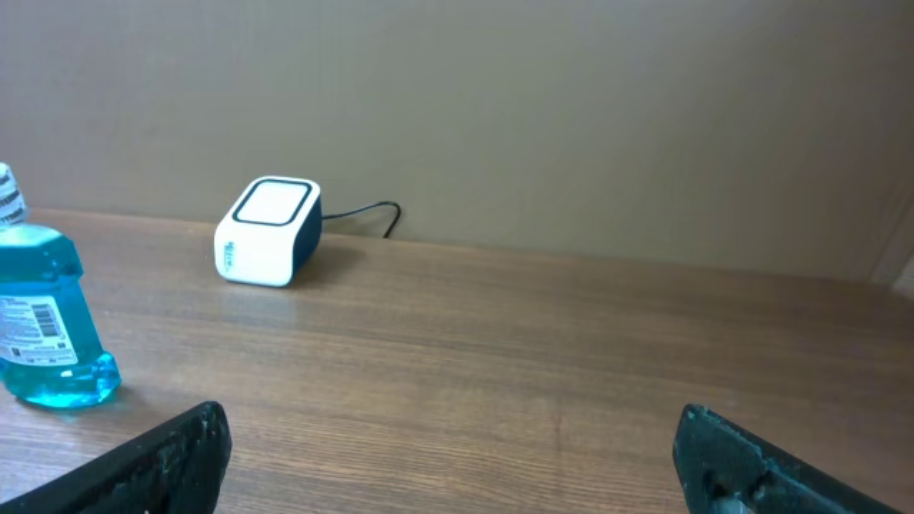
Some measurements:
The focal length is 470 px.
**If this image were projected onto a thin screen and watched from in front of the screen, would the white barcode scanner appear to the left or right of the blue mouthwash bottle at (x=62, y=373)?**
right

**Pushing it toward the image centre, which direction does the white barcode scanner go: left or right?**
right

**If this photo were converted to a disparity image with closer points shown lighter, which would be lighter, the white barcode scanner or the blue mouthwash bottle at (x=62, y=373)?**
the blue mouthwash bottle

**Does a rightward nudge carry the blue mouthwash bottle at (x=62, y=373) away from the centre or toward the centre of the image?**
toward the centre

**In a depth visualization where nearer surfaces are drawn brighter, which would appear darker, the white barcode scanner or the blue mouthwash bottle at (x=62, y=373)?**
the white barcode scanner

